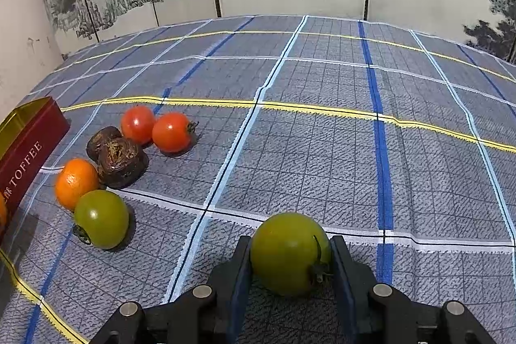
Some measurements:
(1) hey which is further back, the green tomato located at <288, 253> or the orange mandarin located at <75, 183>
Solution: Probably the orange mandarin.
